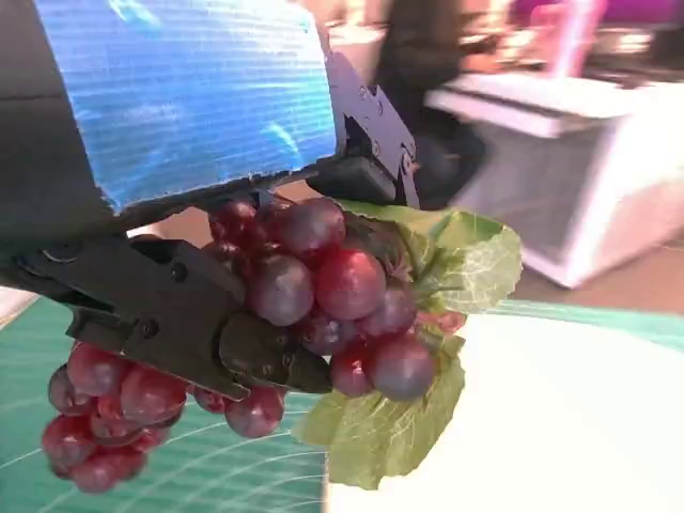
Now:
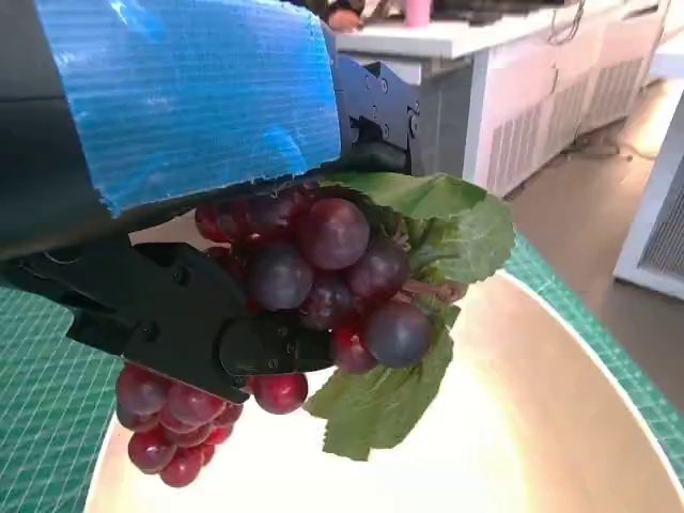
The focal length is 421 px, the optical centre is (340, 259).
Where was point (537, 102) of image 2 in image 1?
[671, 176]
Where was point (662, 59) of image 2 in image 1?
out of view
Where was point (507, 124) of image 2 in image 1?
[630, 193]
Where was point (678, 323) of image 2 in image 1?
out of view
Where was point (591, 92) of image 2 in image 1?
out of view
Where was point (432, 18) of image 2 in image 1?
[569, 73]
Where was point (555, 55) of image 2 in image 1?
out of view
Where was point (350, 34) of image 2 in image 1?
[482, 77]
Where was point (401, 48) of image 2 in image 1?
[534, 99]
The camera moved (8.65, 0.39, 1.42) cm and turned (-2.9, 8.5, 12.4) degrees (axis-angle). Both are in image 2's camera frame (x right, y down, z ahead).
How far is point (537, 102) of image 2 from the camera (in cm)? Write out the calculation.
In image 1: (671, 176)
Lens distortion: small
Without the rotation = (671, 176) rotated by (2.9, -8.5, -12.4) degrees = (559, 105)
Parallax in x = 559 - 537 = 22 px
Pixels from centre = 559 - 340 = 219 px
Depth = (focal length * move right - pixels from centre * move ahead) / parallax = (421 * 8.65 - 219 * 1.42) / 22 = (3641.65 - 310.98) / 22 = 3330.67 / 22 = 151.4 cm
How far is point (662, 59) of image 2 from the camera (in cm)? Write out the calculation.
In image 1: out of view, so can't triangulate
Estimated depth ≈ 75.9 cm
